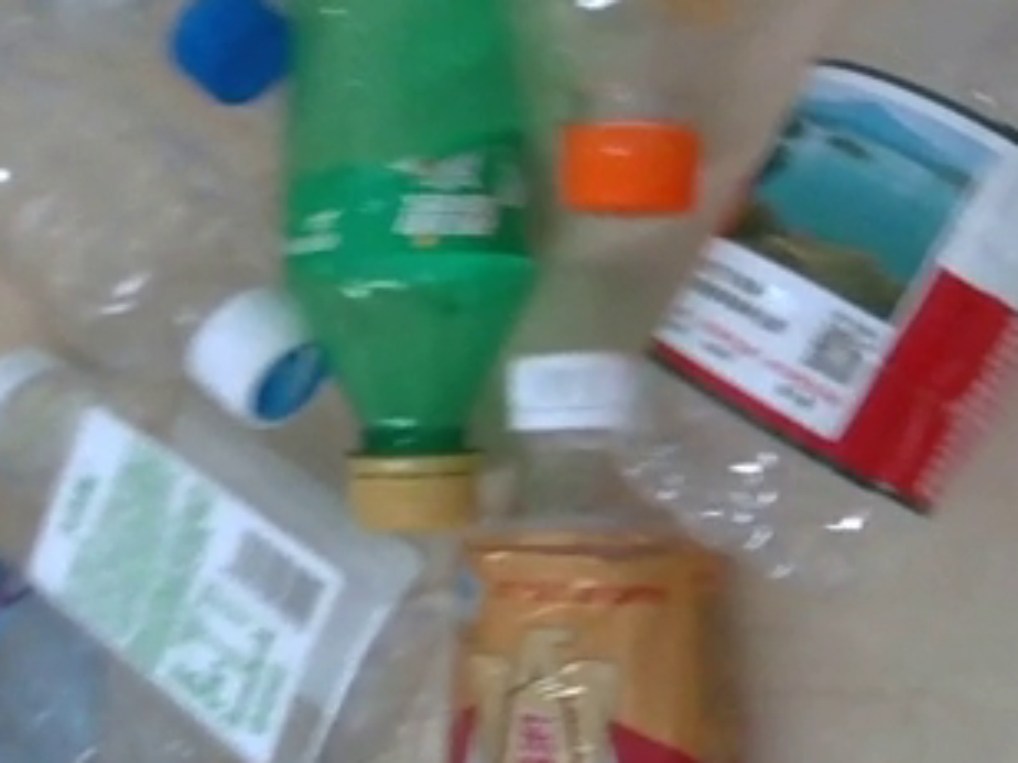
Question: If a laser pointer held at the orange cap near (619, 170) put its dot on the green bottle near (408, 113), in which direction across the image was it shining, left or right?
Answer: left

Question: To start with the rightmost of the two items in the image, which should the arm pick up, the orange cap near (619, 170) or the green bottle near (408, 113)?
Answer: the orange cap

